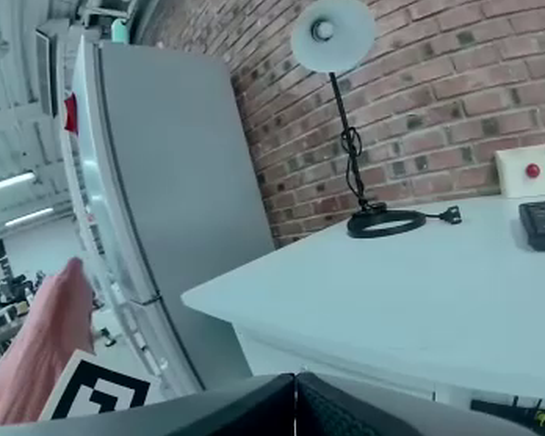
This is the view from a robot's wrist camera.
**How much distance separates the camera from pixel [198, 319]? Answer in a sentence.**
It's 27.8 in away.

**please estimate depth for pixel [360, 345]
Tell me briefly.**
4.7 in.

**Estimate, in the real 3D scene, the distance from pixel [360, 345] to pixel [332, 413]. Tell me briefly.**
Straight line: 2.4 in.

